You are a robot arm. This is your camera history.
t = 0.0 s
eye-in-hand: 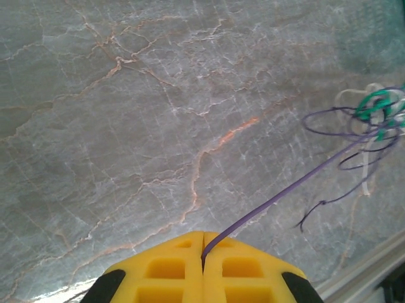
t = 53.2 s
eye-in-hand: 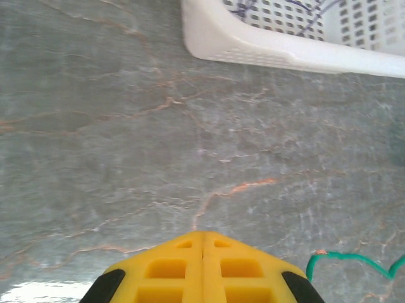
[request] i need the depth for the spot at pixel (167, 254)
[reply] About 0.073 m
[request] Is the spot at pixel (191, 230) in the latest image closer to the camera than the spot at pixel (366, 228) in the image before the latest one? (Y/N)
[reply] Y
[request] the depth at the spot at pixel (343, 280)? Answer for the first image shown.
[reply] About 0.302 m
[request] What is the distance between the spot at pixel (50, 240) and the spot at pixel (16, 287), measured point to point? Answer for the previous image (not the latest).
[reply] About 0.028 m
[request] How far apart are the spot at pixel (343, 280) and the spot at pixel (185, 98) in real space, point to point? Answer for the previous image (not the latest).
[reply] About 0.293 m
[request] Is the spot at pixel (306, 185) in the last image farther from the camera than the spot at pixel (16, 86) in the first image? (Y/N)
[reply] Y
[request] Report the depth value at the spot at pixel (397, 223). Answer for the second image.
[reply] About 0.339 m
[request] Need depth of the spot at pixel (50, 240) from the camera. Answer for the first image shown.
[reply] About 0.149 m
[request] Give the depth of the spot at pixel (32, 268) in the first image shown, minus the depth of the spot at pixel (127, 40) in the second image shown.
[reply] -0.066 m
